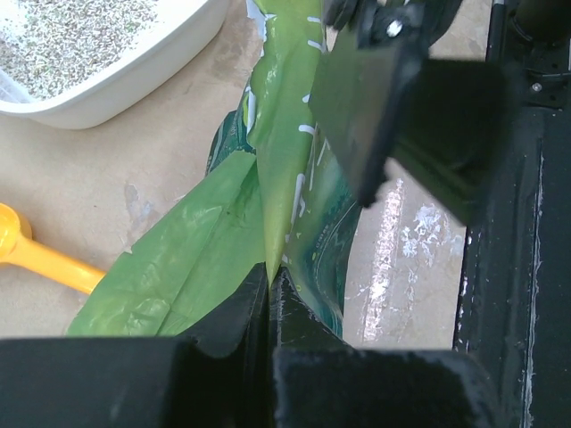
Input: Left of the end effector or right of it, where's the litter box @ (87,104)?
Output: left
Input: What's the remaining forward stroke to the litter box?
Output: approximately 20.0 centimeters
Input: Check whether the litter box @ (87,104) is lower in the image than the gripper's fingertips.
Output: no
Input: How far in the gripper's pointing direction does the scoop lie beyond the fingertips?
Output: approximately 9.1 centimeters
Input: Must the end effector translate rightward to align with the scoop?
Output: no
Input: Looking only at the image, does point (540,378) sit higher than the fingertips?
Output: no
